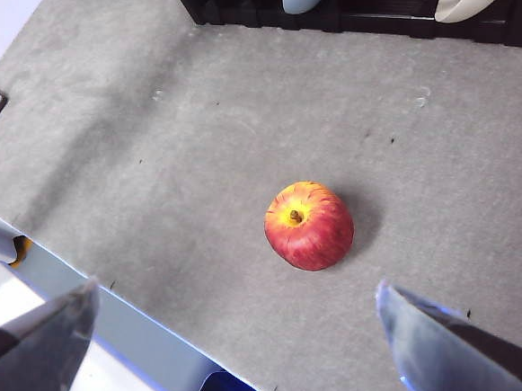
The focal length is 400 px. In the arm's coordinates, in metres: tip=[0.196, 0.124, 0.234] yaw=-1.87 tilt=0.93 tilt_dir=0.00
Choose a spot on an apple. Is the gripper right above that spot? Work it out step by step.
Apple: at (309, 225)
Spot straight below the gripper: (348, 378)
Gap right in the image ≈ -0.007 m
Gap up in the image ≈ 0.104 m
Image right, in the arm's axes = (cos(yaw), sin(yaw)) = (cos(-1.87), sin(-1.87)) = (-0.295, -0.956)
Image up, in the arm's axes = (-sin(yaw), cos(yaw)) = (0.956, -0.295)
Move = gap right · image right + gap up · image up = -0.007 · (-0.295, -0.956) + 0.104 · (0.956, -0.295) = (0.101, -0.024) m
Goal = tip + move = (0.196, 0.124) + (0.101, -0.024) = (0.297, 0.100) m
Distance to move = √(0.101² + (-0.024)²) = 0.104 m
Lined up (within 0.02 m)? 0.104 ≥ 0.02, so no
